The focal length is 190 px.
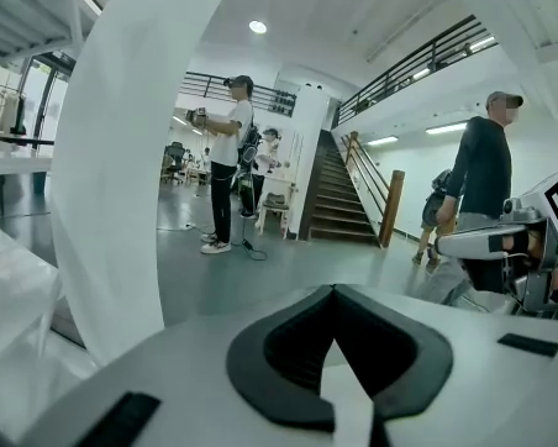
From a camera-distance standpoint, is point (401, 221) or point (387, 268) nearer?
point (387, 268)

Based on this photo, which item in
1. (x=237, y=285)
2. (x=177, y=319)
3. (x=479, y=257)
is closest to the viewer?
(x=479, y=257)

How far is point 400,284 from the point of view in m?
1.598

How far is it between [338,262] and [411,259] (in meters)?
1.251

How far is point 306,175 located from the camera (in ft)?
7.529

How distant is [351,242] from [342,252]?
0.496 metres

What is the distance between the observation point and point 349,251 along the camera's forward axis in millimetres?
2353

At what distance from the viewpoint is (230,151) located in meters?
1.607

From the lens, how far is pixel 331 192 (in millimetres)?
3404

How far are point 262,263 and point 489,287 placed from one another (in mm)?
1718

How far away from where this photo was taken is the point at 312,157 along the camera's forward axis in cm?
223.3

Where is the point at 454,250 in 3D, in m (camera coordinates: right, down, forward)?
(0.191, 0.037, 0.150)

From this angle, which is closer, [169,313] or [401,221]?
[169,313]

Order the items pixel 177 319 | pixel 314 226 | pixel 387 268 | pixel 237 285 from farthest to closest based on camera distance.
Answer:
pixel 314 226
pixel 387 268
pixel 237 285
pixel 177 319

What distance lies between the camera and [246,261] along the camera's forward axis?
1773 millimetres

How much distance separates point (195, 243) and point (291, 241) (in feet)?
3.679

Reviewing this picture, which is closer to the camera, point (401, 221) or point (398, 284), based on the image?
point (398, 284)

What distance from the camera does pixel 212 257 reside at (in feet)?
5.672

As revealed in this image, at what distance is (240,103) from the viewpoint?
159.2 centimetres

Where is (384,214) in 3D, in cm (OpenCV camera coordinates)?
(165.8, -12.0, 264.5)

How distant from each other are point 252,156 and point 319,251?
1324 mm

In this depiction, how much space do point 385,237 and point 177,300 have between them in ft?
9.119

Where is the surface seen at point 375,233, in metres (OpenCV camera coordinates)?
(1.590, 0.207, 2.834)
